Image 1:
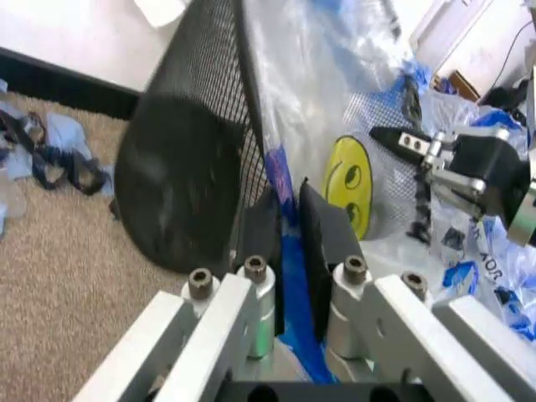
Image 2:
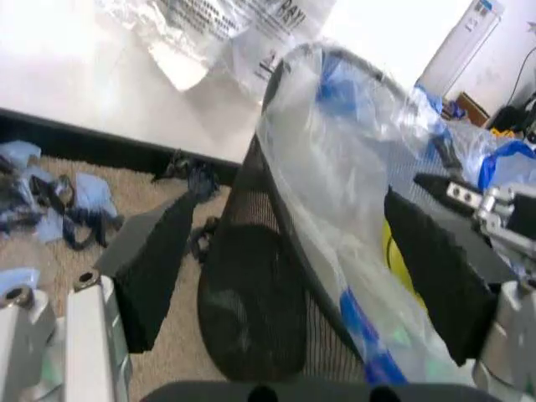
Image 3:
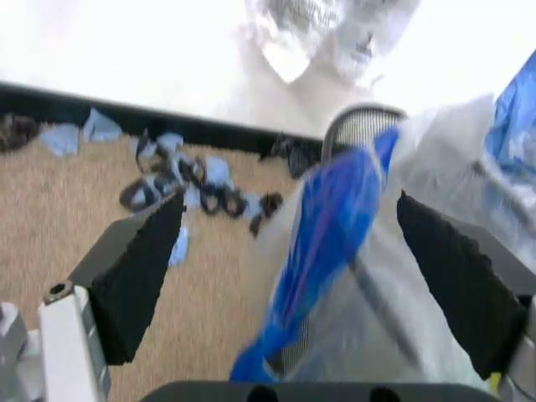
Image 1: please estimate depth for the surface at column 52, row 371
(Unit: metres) Along the camera's viewing axis, the surface at column 52, row 371 is 0.284 m out.
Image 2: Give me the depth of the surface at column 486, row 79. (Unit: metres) The distance between the lens and the surface at column 486, row 79 is 2.953 m.
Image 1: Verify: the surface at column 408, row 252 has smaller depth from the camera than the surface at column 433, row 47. Yep.
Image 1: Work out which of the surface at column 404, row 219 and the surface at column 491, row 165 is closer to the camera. For the surface at column 404, row 219 versus the surface at column 491, row 165, closer to the camera is the surface at column 491, row 165.
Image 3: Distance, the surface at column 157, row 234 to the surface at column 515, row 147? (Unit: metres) The real-world distance between the surface at column 157, row 234 and the surface at column 515, row 147 is approximately 0.991 m.
